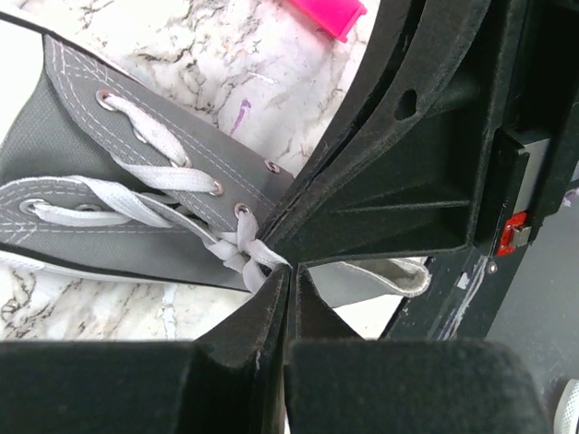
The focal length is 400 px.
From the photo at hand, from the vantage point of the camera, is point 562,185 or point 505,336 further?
point 505,336

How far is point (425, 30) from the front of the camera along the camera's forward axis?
10.7cm

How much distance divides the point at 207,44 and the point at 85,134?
9.8 centimetres

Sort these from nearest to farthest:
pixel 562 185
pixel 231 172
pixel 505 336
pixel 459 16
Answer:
pixel 459 16
pixel 562 185
pixel 231 172
pixel 505 336

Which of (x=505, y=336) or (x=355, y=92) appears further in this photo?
(x=505, y=336)

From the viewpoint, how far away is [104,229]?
15.9cm

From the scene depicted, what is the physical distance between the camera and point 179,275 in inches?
7.25

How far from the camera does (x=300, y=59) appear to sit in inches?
9.79

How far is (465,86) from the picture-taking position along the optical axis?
110 millimetres

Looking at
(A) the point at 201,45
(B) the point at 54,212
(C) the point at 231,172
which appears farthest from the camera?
(A) the point at 201,45

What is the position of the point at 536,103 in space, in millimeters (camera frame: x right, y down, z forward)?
(70, -32, 110)

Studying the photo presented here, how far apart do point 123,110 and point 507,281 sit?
0.400 meters

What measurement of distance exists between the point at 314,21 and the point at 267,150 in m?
0.090

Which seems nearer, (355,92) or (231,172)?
(355,92)

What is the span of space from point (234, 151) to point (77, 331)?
11.1 centimetres

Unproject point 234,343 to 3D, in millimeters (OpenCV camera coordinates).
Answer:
(-10, 24, 77)

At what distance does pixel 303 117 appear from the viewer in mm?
253

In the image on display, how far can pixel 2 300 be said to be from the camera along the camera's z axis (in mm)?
173

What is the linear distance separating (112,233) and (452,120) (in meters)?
0.133

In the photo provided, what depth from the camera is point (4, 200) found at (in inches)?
5.43

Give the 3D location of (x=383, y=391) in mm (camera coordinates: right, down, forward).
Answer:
(7, 14, 31)

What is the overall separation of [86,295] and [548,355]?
52.6 cm

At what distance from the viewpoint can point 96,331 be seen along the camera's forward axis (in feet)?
0.635
